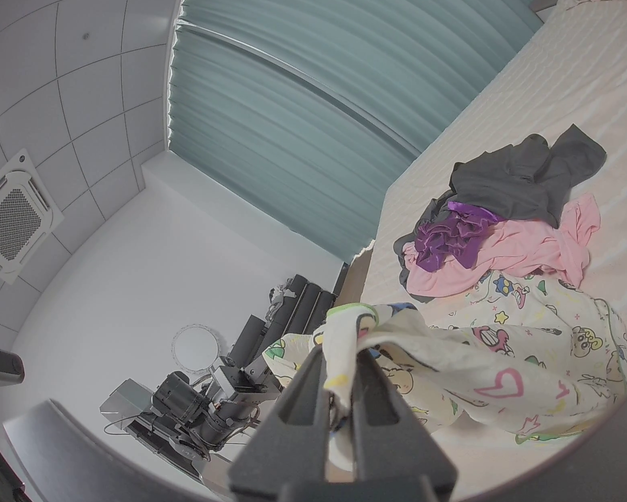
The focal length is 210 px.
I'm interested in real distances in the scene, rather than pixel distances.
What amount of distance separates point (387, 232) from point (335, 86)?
3.744 feet

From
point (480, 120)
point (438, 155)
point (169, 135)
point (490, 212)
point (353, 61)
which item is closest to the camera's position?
point (490, 212)

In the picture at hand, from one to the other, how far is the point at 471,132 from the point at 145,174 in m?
3.26

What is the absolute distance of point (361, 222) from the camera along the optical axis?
6.950 ft

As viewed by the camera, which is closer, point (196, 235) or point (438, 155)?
point (438, 155)

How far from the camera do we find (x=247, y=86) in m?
1.44

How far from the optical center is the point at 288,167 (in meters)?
1.94

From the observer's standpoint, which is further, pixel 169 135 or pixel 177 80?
pixel 169 135

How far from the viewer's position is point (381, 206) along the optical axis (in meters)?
1.89

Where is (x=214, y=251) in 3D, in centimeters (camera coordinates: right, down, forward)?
(-120.7, 1.3, 244.2)

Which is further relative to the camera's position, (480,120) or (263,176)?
(263,176)

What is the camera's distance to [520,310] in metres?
0.24

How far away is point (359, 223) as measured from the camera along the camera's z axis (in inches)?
84.40

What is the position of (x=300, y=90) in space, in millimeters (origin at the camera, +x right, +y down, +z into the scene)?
(-127, -1225, 1340)

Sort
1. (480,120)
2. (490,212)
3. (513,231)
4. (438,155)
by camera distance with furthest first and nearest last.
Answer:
(438,155) > (480,120) > (490,212) > (513,231)

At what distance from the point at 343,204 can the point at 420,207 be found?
1306 millimetres

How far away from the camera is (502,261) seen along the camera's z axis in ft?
0.95

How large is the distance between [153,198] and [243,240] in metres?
1.48

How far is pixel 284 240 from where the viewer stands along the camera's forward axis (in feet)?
8.10

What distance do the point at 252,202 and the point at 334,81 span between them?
1.65 meters

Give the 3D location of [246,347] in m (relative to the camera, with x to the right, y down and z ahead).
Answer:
(-0.626, 0.896, 1.828)

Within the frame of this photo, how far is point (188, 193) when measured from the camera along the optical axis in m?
2.23

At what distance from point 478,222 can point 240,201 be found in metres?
2.51
